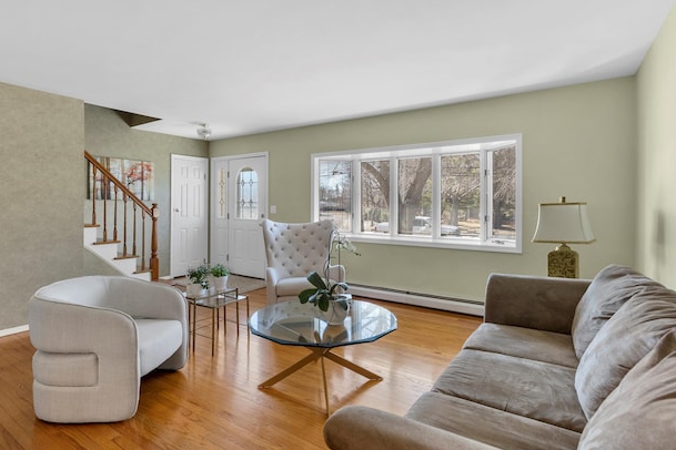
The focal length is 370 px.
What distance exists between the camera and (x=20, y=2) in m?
2.05

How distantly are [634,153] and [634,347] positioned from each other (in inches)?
110

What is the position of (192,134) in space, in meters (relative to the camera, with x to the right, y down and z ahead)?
(-2.27, -1.41, 5.79)

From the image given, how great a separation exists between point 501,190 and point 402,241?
4.02 ft

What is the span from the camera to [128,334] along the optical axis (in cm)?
199

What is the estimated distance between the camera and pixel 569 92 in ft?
11.3

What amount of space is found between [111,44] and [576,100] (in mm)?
3861

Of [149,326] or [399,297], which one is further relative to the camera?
[399,297]

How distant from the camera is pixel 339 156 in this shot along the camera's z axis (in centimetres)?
498

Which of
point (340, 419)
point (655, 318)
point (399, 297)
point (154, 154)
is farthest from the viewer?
point (154, 154)

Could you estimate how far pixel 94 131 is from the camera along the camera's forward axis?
16.0 ft

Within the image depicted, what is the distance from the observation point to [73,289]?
2332mm

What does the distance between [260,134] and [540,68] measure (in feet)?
12.8

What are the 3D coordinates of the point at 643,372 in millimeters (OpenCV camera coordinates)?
(791, 384, 983)

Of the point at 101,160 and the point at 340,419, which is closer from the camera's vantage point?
the point at 340,419

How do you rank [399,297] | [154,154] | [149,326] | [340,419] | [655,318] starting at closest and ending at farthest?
[340,419] < [655,318] < [149,326] < [399,297] < [154,154]

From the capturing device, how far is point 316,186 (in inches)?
205

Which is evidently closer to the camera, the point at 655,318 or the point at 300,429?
the point at 655,318

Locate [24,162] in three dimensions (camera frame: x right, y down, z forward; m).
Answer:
(-2.87, -0.58, 3.39)

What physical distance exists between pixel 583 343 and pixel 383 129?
336 cm

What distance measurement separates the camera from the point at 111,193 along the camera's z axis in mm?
4971

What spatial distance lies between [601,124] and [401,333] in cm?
259

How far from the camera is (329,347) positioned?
2.03m
